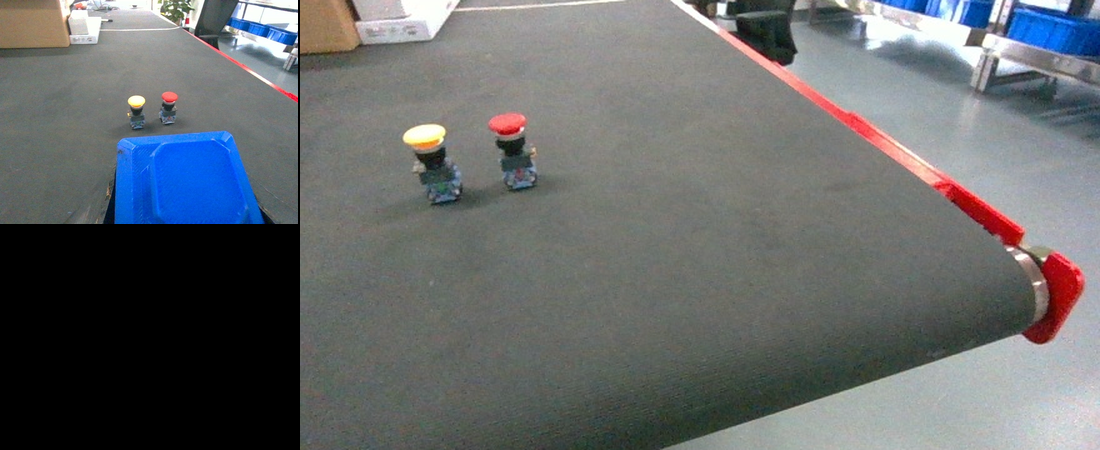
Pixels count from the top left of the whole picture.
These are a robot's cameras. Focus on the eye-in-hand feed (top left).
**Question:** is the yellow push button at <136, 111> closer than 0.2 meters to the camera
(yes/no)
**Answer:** no

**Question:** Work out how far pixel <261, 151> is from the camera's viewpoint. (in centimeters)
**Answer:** approx. 42.4 centimeters

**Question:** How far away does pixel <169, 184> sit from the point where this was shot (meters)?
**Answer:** approx. 0.063 meters

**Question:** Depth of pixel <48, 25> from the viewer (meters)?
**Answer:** approx. 0.887 meters

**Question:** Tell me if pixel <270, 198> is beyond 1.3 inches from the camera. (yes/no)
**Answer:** yes

